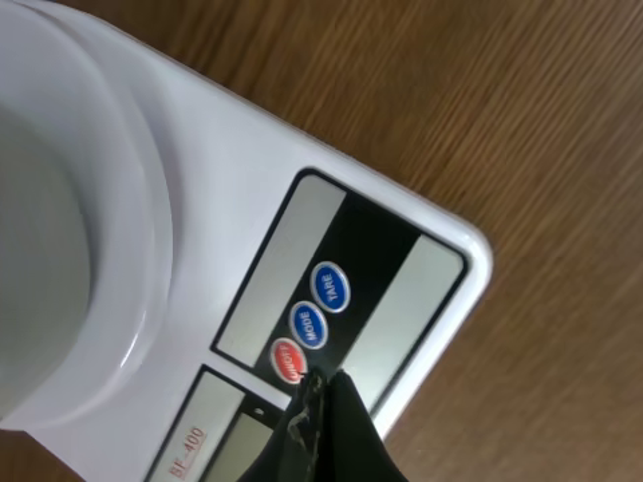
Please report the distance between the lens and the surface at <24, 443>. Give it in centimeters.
approximately 21.0 centimeters
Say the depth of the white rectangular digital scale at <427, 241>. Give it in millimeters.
approximately 122 millimeters
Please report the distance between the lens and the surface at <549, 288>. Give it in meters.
approximately 0.130 meters
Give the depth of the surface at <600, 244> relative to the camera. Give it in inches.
approximately 4.9 inches
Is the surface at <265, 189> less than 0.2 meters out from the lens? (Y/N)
Y
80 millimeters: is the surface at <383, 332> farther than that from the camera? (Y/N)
Y
